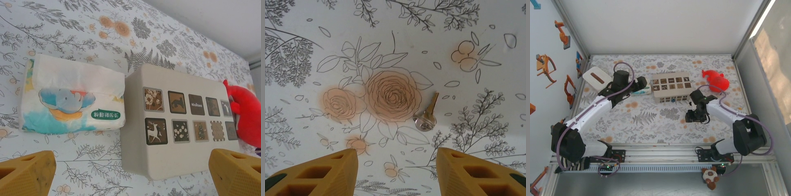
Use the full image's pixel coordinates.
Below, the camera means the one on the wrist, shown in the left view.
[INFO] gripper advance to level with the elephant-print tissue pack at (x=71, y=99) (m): 0.124
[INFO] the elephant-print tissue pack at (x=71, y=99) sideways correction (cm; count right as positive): -8.0
